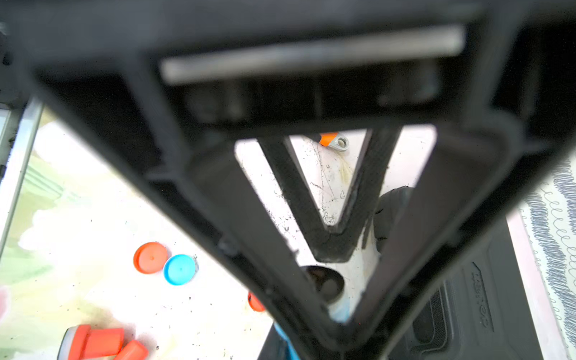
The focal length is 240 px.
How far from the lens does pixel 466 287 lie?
24.9 centimetres

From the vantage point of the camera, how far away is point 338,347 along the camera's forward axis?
58mm

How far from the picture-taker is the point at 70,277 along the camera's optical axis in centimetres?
21.4

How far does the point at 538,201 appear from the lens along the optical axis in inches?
16.70

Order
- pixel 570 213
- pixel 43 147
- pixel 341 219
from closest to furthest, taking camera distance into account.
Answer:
pixel 341 219
pixel 43 147
pixel 570 213

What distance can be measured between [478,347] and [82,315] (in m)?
0.37

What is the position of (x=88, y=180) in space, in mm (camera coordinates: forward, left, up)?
(243, 187, -2)

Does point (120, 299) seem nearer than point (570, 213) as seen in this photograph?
Yes

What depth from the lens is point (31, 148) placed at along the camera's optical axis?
238 mm

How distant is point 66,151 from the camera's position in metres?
0.25

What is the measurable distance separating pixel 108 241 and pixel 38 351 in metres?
0.08

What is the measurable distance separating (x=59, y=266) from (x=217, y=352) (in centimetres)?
15.0

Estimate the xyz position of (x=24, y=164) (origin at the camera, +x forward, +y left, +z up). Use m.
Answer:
(0.233, 0.231, 0.012)

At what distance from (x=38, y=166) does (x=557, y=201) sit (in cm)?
73.6

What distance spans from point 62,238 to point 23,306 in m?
0.05

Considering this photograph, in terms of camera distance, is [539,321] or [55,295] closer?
[55,295]

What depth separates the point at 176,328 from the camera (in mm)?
221

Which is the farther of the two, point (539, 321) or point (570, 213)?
point (570, 213)

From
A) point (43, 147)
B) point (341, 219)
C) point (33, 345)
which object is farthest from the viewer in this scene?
point (43, 147)

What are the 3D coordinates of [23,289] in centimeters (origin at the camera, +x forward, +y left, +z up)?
(20.4, 20.7, -8.1)

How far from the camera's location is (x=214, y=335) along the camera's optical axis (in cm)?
22.7

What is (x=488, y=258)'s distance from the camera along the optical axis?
0.900 feet

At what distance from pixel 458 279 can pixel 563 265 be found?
33.3 centimetres
